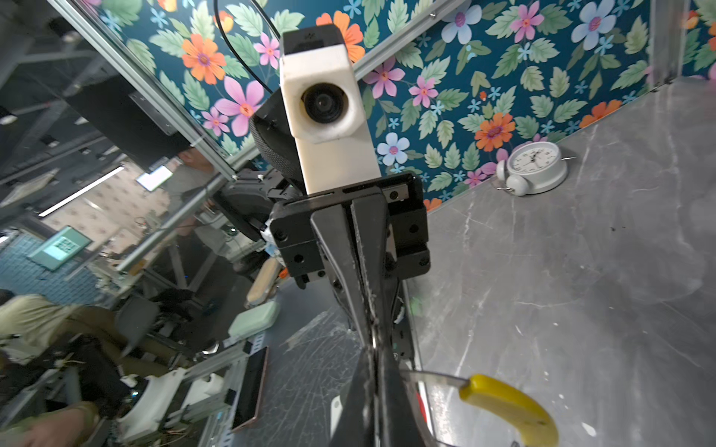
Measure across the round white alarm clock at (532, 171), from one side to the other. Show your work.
Actual size: about 11.5 cm
Edges: (520, 147), (542, 191)
Size in the image = sqrt((542 - 520)^2 + (191 - 147)^2) = 49 px
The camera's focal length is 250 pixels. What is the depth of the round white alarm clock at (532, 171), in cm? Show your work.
Distance from the camera = focal length * actual size / size in the image = 250 * 11.5 / 49 = 58.7 cm
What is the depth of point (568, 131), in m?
0.685
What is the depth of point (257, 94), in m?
0.594
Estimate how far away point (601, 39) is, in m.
0.572
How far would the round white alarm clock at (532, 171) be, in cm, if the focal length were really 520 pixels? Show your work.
Distance from the camera = focal length * actual size / size in the image = 520 * 11.5 / 49 = 122.0 cm
